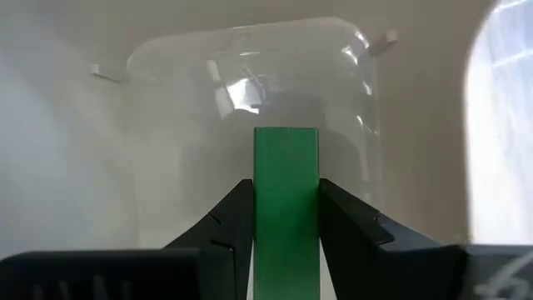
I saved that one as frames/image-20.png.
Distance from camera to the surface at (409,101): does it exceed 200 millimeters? no
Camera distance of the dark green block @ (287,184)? 95 millimeters
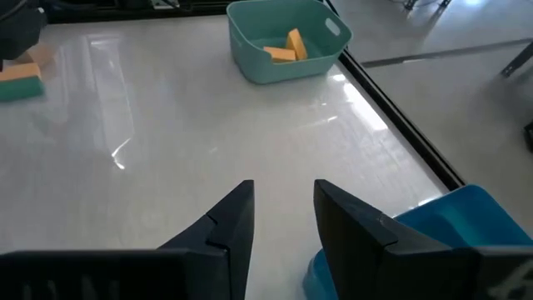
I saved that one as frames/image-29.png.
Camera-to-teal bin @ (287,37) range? 504 millimeters
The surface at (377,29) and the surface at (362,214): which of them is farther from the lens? the surface at (377,29)
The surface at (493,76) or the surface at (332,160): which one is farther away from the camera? the surface at (493,76)
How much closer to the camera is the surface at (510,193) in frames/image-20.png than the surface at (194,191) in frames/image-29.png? 205 millimeters
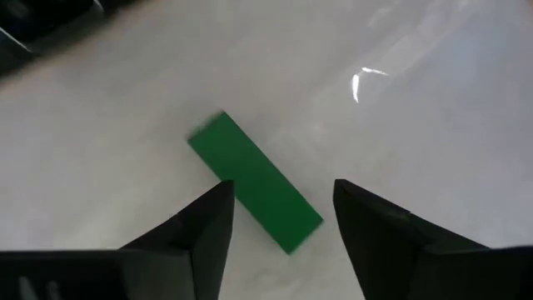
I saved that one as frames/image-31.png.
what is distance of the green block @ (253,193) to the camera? 127 millimeters
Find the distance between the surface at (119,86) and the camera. 146 millimeters
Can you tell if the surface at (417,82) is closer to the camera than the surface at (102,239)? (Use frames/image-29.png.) no
